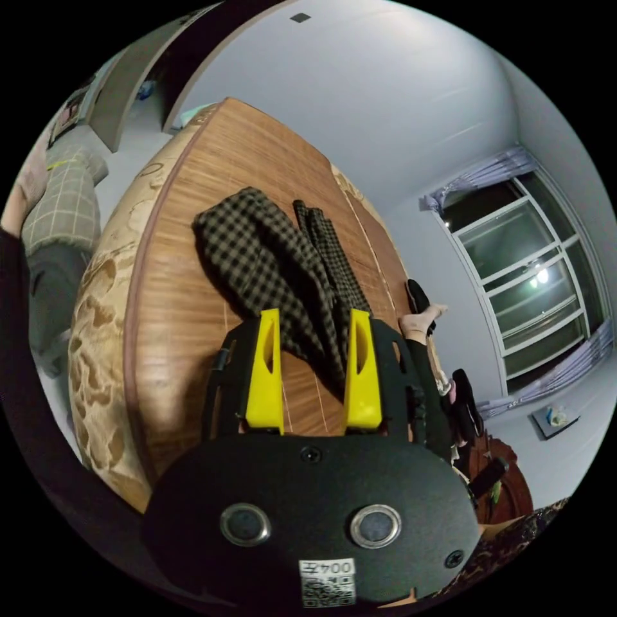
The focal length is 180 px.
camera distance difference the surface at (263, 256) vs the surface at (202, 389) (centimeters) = 8.3
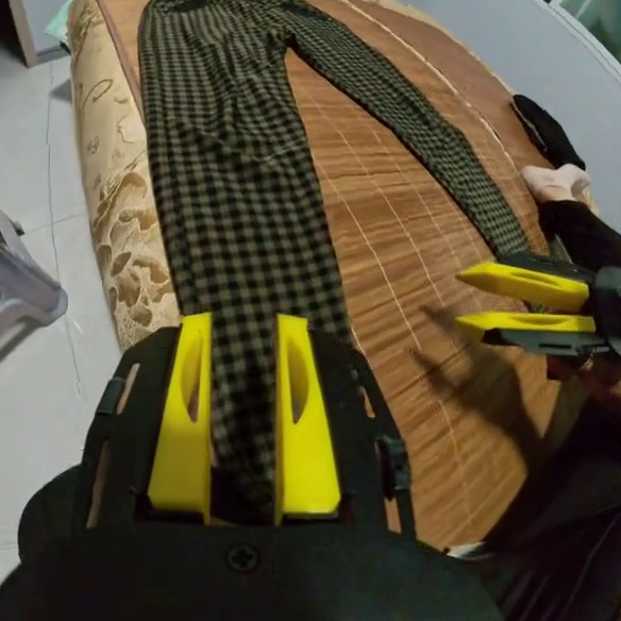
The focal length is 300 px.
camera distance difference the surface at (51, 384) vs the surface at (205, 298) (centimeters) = 39.6
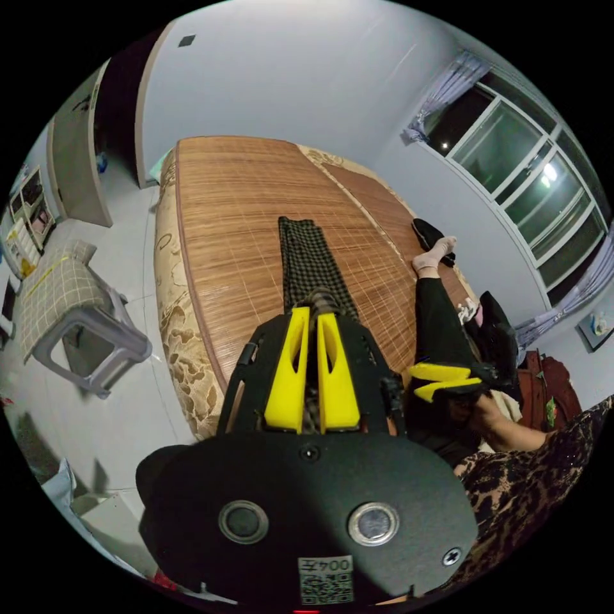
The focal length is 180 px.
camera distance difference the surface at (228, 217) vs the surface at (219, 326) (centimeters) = 14.6
